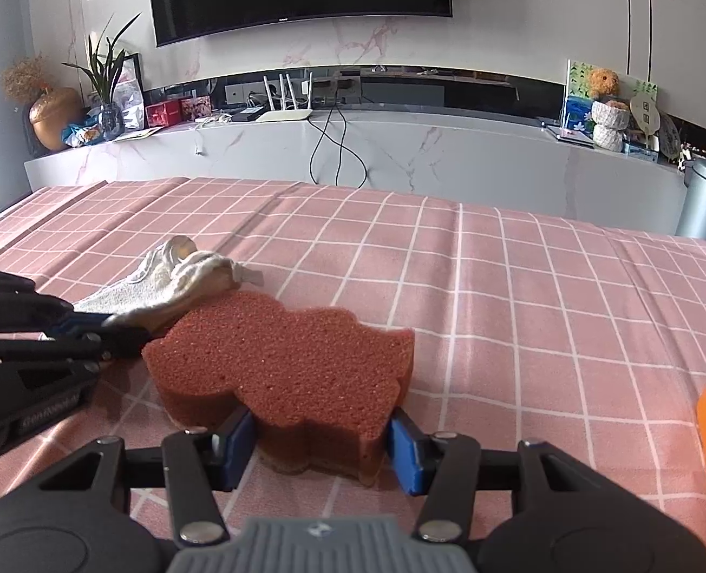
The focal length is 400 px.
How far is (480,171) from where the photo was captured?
1243 mm

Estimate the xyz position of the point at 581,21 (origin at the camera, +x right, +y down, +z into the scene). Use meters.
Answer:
(0.831, -0.956, 1.044)

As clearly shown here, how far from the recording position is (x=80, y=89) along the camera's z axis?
1610 millimetres

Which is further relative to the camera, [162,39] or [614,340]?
[162,39]

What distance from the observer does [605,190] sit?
3.761 feet

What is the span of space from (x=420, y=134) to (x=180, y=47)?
111.9 cm

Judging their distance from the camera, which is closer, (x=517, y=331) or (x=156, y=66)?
(x=517, y=331)

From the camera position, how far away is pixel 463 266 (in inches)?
11.29

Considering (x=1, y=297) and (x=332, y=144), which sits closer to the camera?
(x=1, y=297)

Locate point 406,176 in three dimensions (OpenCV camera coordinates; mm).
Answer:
(182, -369, 1315)

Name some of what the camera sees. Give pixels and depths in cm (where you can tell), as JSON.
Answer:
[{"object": "cloth", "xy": [171, 278]}, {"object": "grey TV console", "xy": [383, 144], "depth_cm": 127.5}, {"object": "sponge", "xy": [290, 365], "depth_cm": 13.9}]

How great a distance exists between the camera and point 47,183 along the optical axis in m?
1.706

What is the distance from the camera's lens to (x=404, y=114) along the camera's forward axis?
1.307 meters

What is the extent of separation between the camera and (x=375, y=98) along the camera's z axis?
1.429 metres

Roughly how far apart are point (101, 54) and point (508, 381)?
215.0 cm

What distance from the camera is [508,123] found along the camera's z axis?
127.5 cm

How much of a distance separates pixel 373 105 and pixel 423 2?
17.75 inches

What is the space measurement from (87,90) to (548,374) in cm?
231.8
